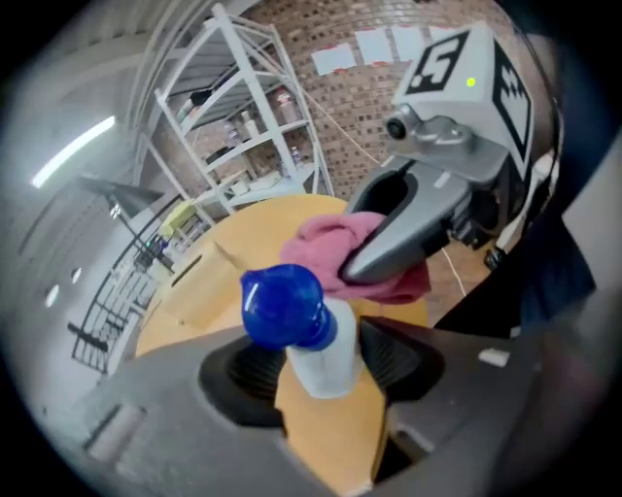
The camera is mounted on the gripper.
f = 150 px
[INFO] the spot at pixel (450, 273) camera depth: 31 in
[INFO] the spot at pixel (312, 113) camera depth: 39 in
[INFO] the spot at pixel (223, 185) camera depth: 54 in
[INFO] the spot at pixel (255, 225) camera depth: 21 in
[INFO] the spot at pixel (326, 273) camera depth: 4 in
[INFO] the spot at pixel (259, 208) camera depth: 25 in
